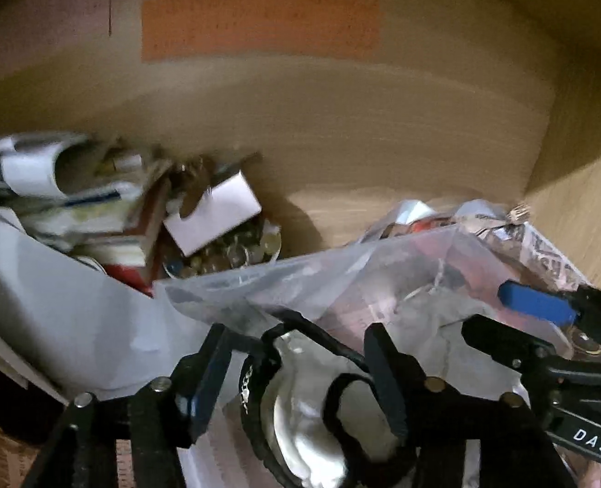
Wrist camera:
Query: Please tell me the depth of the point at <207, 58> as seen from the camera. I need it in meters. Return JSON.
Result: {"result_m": 0.191}
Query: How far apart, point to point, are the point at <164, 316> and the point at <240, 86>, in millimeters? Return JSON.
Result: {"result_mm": 194}
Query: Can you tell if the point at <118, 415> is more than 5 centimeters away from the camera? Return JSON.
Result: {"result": true}
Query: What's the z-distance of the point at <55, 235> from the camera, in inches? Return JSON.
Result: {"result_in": 4.9}
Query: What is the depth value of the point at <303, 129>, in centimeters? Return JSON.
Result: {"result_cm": 25.3}
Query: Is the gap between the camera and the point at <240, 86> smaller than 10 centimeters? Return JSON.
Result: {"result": false}
